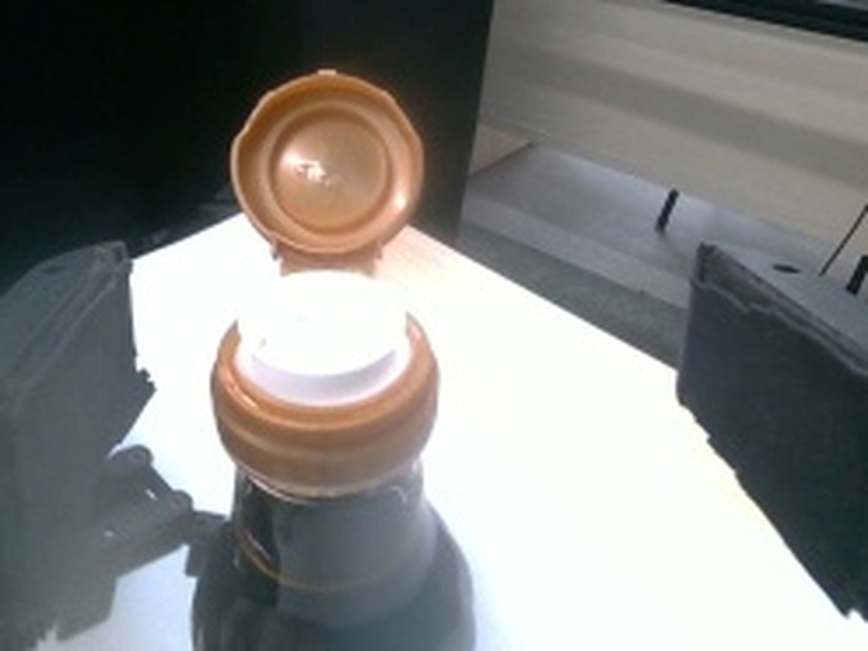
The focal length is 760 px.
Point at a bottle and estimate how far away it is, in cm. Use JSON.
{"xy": [330, 579], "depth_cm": 13.9}
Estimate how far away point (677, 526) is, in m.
0.365
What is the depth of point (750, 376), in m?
0.087
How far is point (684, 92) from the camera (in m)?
1.411
